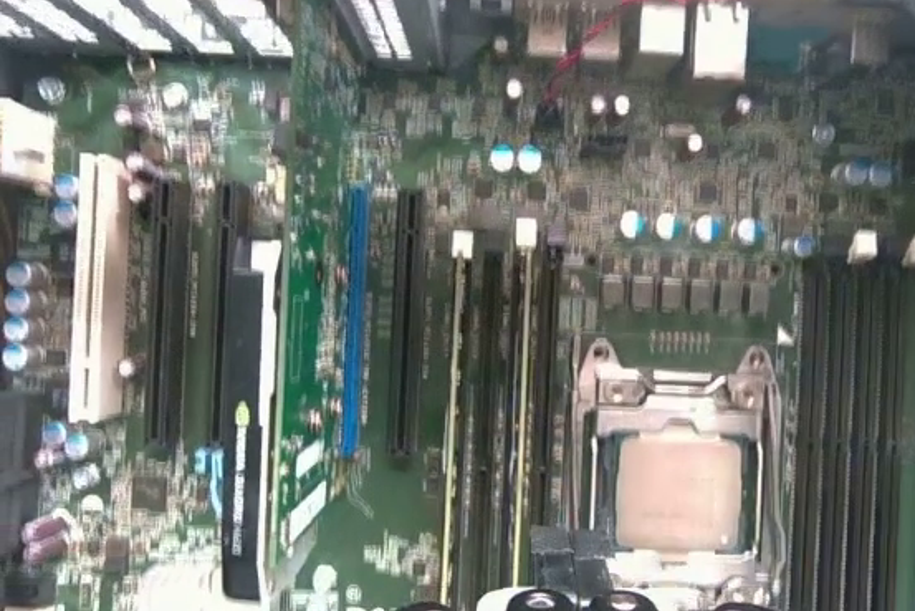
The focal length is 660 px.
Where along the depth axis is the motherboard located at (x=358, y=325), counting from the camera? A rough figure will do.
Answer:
222 mm
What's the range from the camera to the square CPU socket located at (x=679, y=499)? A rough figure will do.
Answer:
225 mm
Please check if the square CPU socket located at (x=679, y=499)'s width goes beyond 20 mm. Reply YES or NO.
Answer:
YES
